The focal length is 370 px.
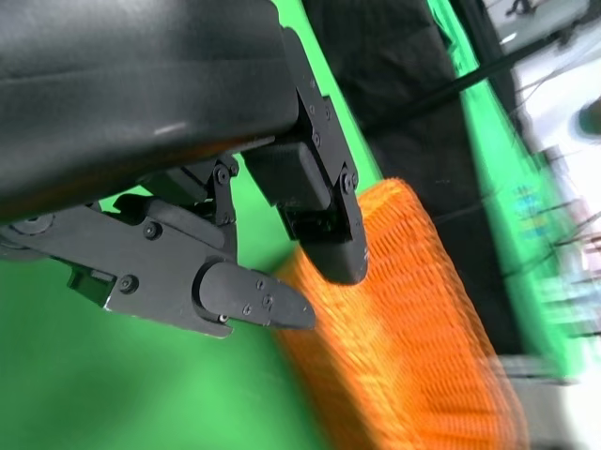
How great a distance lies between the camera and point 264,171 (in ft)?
0.410

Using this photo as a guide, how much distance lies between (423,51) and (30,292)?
726 mm

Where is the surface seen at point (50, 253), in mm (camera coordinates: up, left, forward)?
(-5, 48, 68)

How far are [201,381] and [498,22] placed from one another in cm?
128.9

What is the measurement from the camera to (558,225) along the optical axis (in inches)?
43.93

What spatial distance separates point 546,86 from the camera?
55.96 inches

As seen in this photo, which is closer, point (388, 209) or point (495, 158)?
point (388, 209)

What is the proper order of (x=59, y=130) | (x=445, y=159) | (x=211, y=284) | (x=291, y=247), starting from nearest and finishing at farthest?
(x=59, y=130), (x=211, y=284), (x=291, y=247), (x=445, y=159)

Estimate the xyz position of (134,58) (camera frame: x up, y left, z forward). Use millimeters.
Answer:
(28, 29, 62)

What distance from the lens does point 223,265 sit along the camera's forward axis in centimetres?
10.0

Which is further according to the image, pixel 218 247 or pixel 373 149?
pixel 373 149

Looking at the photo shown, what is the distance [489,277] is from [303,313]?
0.794 metres

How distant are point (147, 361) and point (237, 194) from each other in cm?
14.5

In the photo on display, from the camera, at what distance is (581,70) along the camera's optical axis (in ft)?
4.456

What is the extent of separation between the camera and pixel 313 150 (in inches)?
4.63

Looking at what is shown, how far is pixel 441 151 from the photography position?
757 mm

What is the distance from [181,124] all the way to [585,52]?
1.745 metres

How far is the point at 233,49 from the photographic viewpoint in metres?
0.077

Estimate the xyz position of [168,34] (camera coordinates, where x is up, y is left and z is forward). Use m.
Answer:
(0.035, 0.025, 0.066)

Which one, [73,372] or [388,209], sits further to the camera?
[388,209]

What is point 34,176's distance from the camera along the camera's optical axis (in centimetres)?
5.3

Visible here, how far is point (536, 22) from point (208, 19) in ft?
4.861

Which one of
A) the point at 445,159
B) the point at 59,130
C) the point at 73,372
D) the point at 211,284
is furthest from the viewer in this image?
the point at 445,159
